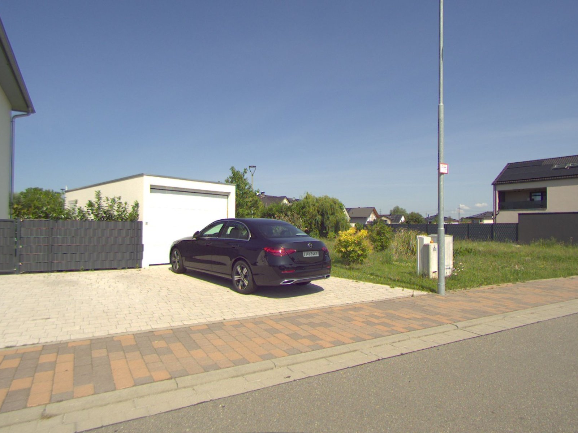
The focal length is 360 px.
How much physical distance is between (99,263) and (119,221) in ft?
3.78

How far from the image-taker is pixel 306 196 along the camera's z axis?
5385 cm

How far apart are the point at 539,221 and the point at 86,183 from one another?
40.6 metres

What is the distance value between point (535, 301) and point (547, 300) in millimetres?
509

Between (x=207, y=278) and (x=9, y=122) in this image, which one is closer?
(x=207, y=278)

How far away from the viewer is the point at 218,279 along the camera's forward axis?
8152 mm

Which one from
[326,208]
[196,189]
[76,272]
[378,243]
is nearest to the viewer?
[76,272]

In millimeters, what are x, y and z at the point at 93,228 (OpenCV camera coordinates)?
(-5123, 311, 9148)

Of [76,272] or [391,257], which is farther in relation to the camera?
[391,257]

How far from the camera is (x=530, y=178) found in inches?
1552

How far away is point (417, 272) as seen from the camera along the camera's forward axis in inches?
363

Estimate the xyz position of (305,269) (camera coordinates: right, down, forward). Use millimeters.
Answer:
(313, 969, 6750)

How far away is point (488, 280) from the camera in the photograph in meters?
8.80

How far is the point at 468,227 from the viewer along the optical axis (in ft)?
138

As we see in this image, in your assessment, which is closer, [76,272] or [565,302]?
[565,302]

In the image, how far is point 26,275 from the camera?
7632mm

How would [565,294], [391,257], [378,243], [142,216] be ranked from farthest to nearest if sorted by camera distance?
[378,243], [391,257], [142,216], [565,294]

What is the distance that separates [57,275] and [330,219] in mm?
44696

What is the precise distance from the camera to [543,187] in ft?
127

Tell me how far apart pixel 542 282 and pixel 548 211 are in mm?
33703

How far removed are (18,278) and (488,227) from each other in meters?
43.2

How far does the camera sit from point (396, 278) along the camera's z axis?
8.66 metres

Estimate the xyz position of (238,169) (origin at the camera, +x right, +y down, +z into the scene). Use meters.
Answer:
(-2.67, -2.38, 18.80)
